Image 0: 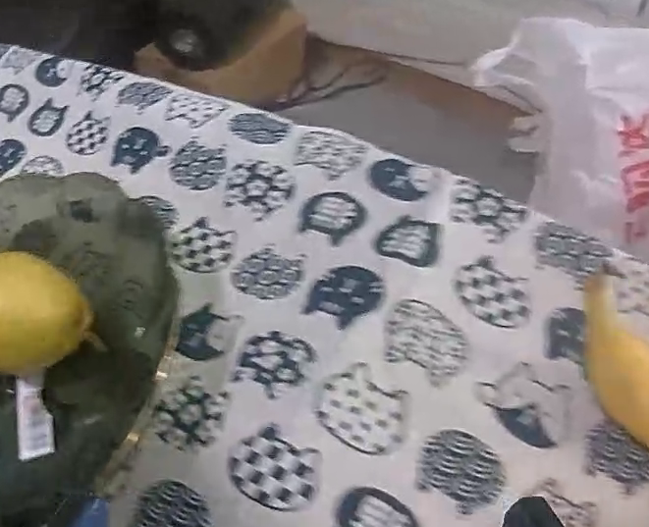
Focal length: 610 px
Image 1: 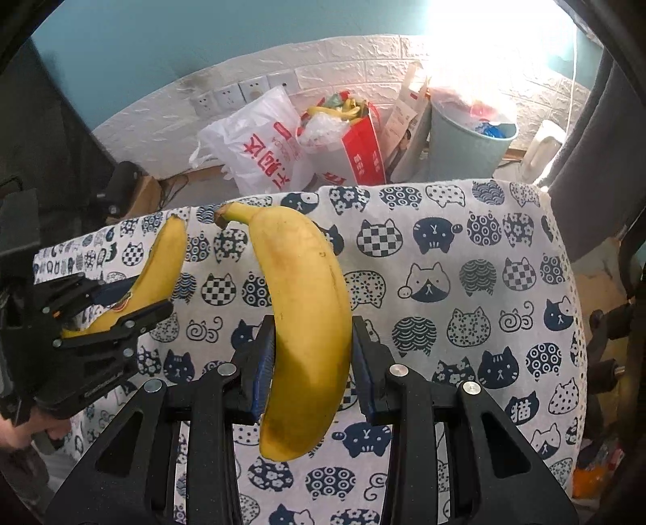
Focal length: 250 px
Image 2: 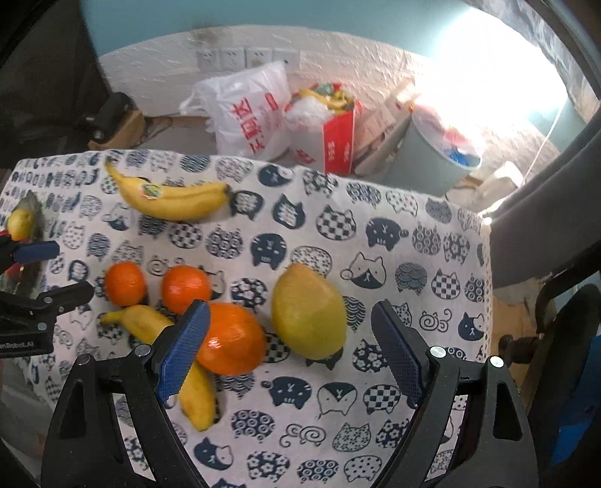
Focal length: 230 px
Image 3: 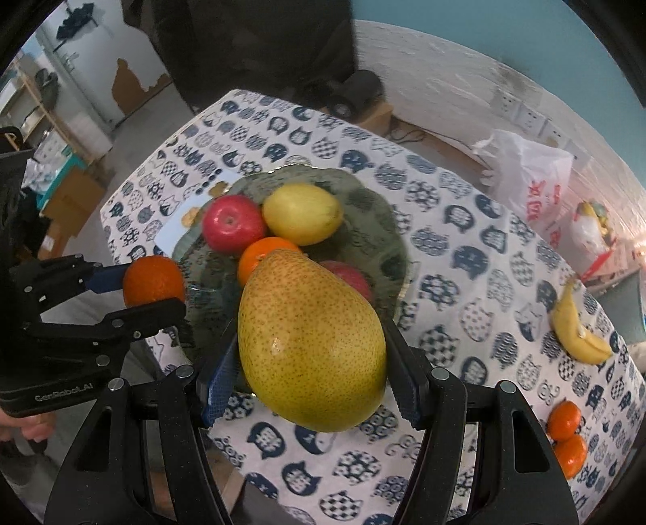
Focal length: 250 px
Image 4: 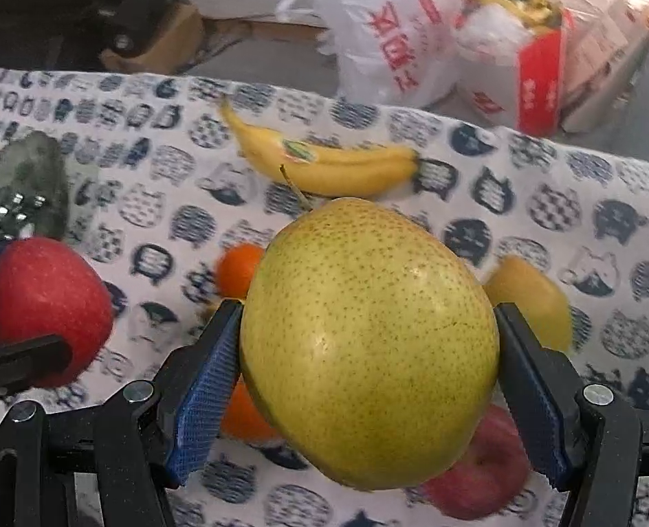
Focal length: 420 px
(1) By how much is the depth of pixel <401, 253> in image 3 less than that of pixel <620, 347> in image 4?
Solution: 2.0 inches.
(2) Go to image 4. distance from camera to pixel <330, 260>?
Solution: Around 3.6 inches.
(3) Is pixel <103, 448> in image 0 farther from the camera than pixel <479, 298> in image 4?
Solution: Yes.
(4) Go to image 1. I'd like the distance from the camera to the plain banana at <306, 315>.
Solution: Around 4.0 inches.
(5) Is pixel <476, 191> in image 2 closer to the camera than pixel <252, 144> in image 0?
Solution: No.
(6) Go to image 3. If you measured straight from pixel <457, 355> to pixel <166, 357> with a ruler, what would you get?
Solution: Around 11.9 inches.
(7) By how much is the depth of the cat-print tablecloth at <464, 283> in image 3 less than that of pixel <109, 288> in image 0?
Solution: 5.4 inches.
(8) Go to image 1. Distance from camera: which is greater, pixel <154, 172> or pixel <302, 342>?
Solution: Pixel <154, 172>.
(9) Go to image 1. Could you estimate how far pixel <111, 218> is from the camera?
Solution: Around 29.6 inches.
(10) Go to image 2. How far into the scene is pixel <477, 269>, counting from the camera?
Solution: Around 8.3 inches.
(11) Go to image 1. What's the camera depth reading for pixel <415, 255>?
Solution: Around 8.3 inches.
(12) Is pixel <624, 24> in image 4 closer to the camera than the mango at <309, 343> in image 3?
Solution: No.
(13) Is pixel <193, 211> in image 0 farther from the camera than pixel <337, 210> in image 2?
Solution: Yes.
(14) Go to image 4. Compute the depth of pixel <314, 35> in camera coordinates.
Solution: Around 35.6 inches.
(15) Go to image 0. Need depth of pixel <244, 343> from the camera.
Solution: Around 11.8 inches.
